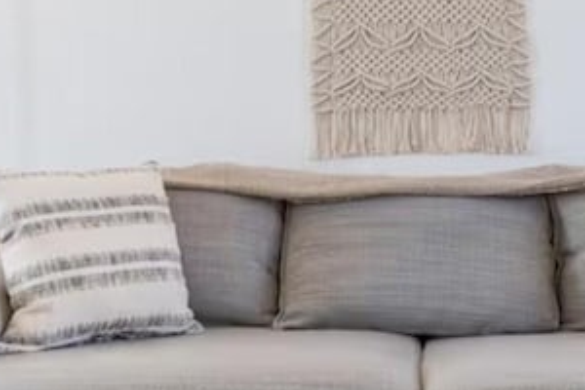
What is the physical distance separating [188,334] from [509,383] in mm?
781

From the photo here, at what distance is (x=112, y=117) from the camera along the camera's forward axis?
9.23ft

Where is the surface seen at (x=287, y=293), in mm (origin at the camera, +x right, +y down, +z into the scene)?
(-9, 241, 2351)

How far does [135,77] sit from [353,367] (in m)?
1.29

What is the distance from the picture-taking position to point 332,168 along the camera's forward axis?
273cm

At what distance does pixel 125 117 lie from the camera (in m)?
2.81

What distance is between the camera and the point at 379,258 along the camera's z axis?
2295 millimetres

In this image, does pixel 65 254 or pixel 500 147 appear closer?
pixel 65 254

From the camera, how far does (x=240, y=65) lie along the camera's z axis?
2.75m

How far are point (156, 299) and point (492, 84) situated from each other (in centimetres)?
112

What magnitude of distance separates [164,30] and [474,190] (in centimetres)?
105

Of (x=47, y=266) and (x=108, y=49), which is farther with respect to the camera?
(x=108, y=49)

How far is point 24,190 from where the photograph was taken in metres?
2.26

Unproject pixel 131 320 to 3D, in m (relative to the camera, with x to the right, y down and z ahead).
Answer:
(-0.35, 0.27, 2.15)

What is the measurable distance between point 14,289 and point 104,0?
1009 millimetres

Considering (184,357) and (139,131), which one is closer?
(184,357)

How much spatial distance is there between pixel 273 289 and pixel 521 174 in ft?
2.34

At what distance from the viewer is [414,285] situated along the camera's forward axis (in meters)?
2.26

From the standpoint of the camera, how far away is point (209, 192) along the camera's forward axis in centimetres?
245

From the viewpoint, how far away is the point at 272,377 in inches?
72.3

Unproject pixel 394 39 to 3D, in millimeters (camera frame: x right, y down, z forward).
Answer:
(294, -448, 2662)
